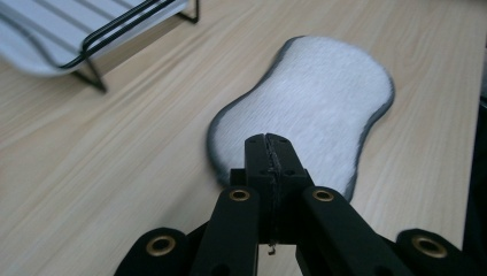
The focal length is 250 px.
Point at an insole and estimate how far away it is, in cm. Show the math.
Location: (317, 101)
Endpoints: (243, 95), (362, 146)
Size in the image = sqrt((362 - 243)^2 + (146 - 95)^2) = 129 px
Real size: about 9.5 cm
Depth = focal length * real size / size in the image = 250 * 9.5 / 129 = 18.4 cm
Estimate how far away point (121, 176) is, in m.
0.15
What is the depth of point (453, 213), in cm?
16.6
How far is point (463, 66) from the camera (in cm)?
25.0
